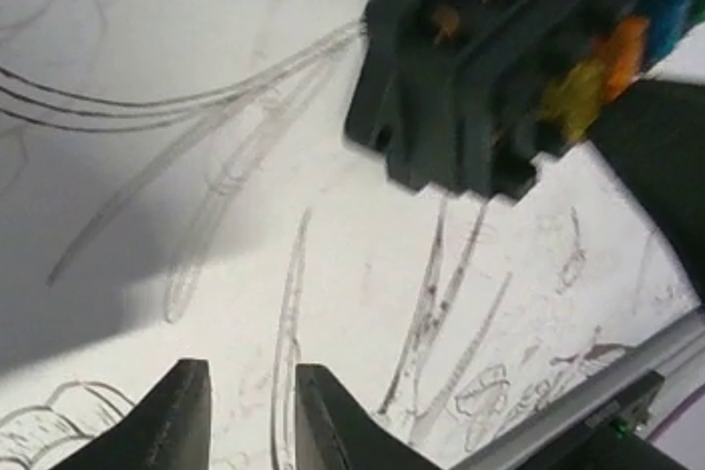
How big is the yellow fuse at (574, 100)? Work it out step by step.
Real span ≈ 1.3 cm
Opposite edges: (555, 122), (603, 69)
Span in pixels = sqrt((603 - 555)^2 + (122 - 69)^2) = 72 px
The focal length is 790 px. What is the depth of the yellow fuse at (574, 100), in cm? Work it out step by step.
Distance from the camera = focal length * real span / span in pixels = 790 * 1.3 / 72 = 14.3 cm
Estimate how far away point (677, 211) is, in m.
0.152
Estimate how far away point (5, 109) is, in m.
0.112
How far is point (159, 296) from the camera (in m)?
0.156
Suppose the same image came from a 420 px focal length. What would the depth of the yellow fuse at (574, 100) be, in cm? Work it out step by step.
Distance from the camera = focal length * real span / span in pixels = 420 * 1.3 / 72 = 7.6 cm
